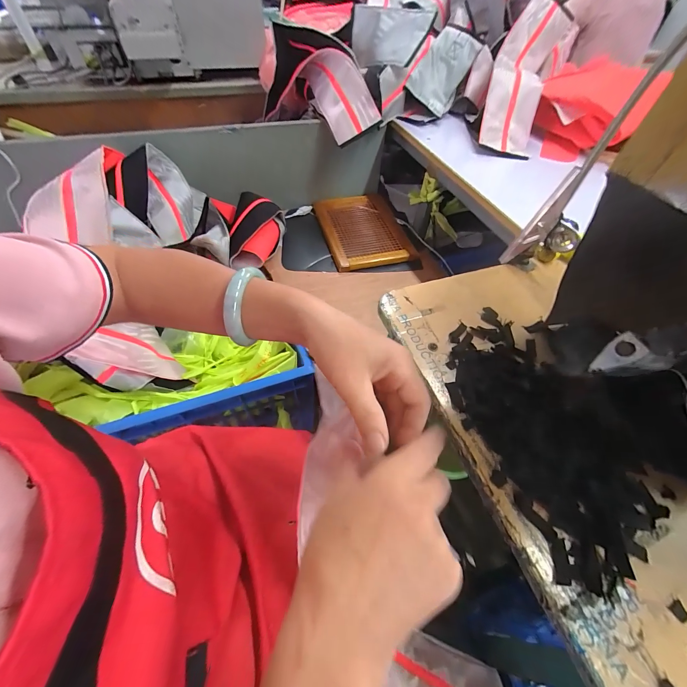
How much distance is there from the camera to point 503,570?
30.39 inches

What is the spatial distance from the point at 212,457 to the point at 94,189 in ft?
1.904

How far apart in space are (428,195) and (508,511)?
78.8 cm

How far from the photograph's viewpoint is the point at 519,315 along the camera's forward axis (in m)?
0.432

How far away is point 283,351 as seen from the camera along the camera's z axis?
737 millimetres

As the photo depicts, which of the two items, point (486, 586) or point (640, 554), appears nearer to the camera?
point (640, 554)

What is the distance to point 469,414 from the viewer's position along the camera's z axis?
1.106 ft

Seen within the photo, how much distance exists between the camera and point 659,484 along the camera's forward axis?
0.998 ft

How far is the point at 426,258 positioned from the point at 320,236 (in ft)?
1.064

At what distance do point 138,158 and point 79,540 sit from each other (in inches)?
32.48

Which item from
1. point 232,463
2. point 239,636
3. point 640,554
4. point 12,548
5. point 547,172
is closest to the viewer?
point 12,548

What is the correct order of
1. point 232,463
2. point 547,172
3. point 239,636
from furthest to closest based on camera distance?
point 547,172, point 232,463, point 239,636

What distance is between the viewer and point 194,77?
1003mm

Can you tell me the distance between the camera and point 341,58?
30.13 inches

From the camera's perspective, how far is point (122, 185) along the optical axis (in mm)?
709

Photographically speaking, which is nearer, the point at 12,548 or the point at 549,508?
the point at 12,548

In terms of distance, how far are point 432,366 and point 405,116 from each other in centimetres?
82.0

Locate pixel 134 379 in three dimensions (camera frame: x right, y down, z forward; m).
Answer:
(-0.435, 0.075, 0.623)

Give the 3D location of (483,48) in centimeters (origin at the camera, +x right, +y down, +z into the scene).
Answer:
(40.2, -84.7, 86.1)

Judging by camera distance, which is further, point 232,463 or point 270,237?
point 270,237

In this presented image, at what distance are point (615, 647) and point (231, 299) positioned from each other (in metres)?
0.412

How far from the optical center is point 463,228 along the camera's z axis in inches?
42.93

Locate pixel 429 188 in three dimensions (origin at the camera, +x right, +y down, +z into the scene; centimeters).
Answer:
(23.4, -41.9, 81.1)
